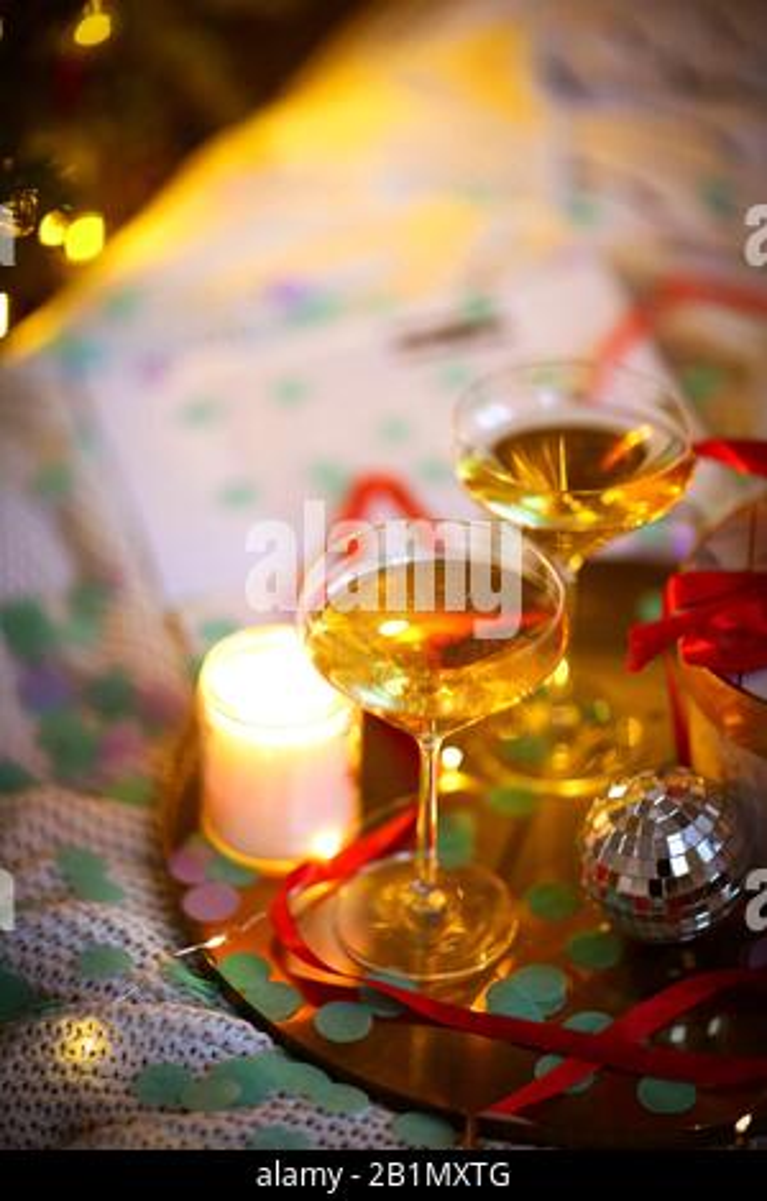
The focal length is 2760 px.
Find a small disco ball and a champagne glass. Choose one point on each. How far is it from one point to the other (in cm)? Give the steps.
Small disco ball: at (666, 854), depth ≈ 94.8 cm
Champagne glass: at (433, 680), depth ≈ 95.2 cm
Gap in the image plane ≈ 10.0 cm
Depth gap = 95.2 − 94.8 = 0.4 cm
Total distance = √(gap in the image plane² + depth gap²) = √(10.0² + 0.4²) = 10.0 cm
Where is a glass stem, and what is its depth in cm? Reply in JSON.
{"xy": [428, 811], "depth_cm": 98.2}
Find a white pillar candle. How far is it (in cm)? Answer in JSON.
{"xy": [274, 752], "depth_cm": 101.1}
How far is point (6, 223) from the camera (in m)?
0.946
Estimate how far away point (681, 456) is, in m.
1.051
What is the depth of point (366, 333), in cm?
131.9
